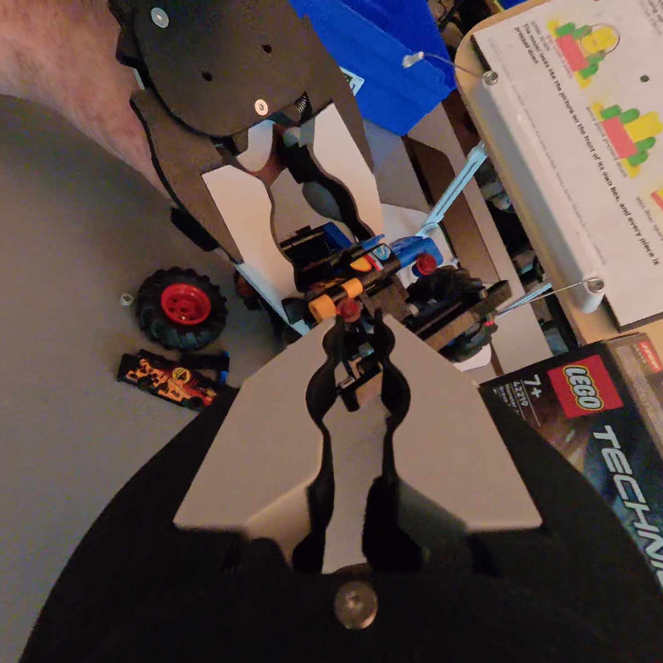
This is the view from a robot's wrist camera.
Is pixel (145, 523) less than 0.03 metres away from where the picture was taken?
no
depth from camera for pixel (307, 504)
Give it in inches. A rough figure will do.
3 inches
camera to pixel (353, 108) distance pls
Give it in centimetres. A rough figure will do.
19 centimetres
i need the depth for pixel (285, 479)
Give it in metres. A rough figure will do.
0.07 metres
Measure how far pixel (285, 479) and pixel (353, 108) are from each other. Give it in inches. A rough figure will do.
7 inches
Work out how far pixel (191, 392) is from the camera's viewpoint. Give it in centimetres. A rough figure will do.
24 centimetres
